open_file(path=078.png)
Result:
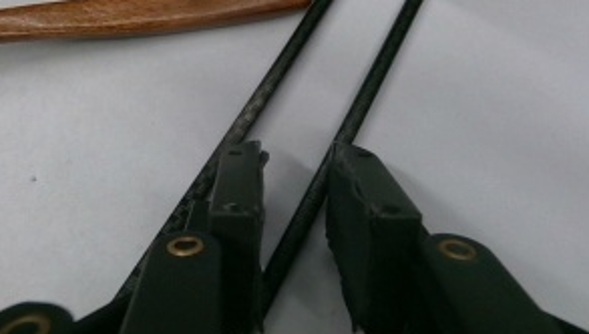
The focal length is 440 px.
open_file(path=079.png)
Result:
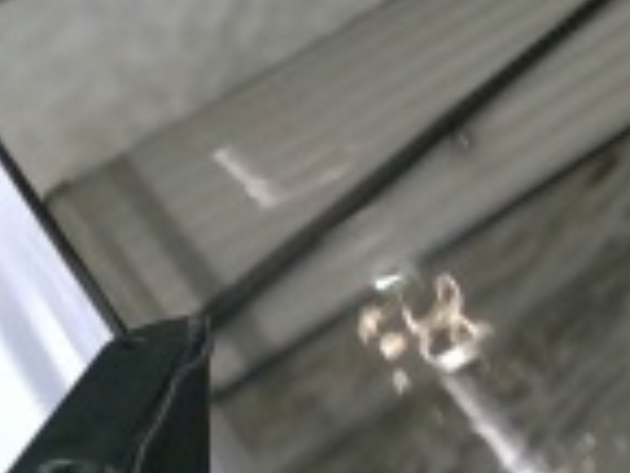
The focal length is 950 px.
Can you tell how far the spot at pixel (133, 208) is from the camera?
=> 12.9 inches
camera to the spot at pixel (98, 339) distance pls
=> 11.7 inches
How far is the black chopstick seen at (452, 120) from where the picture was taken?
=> 12.9 inches
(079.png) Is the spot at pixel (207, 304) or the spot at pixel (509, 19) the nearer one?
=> The spot at pixel (207, 304)
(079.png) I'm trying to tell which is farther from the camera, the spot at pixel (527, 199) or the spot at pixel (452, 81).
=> The spot at pixel (452, 81)
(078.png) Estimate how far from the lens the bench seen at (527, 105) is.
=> 4.9 inches
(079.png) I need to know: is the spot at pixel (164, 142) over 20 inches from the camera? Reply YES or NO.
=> NO
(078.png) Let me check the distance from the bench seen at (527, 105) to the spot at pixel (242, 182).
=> 3.5 inches
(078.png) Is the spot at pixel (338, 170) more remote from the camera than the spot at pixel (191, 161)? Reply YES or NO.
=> NO
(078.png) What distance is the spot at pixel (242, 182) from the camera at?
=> 3.1 inches
